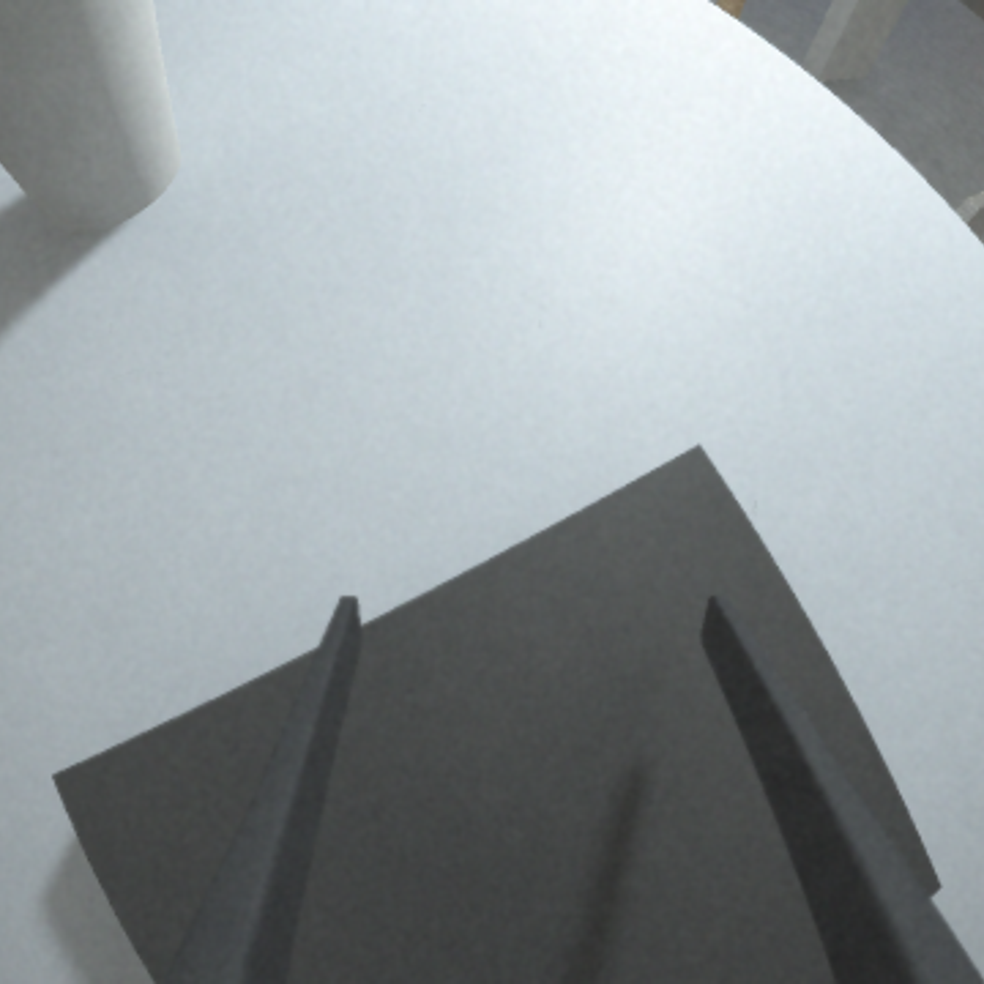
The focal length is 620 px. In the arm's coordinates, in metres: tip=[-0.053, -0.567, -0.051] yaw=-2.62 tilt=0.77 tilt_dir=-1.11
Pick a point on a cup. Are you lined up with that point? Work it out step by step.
Cup: pixel (56, 97)
Spot straight below the gripper: (524, 632)
Error right in the picture: about -0.133 m
Error up in the picture: about 0.133 m
Picture right, in the arm's axes = (cos(yaw), sin(yaw)) = (cos(-2.62), sin(-2.62)) = (-0.867, -0.498)
Picture up, in the arm's axes = (-sin(yaw), cos(yaw)) = (0.498, -0.867)
Move = error right * picture right + error up * picture up = -0.133 * (-0.867, -0.498) + 0.133 * (0.498, -0.867) = (0.182, -0.049) m
Goal = tip + move = (-0.053, -0.567) + (0.182, -0.049) = (0.129, -0.616) m
Length of the move = sqrt(0.182^2 + (-0.049)^2) = 0.188 m
Lined up (within 0.02 m)? 0.188 >= 0.02, so no
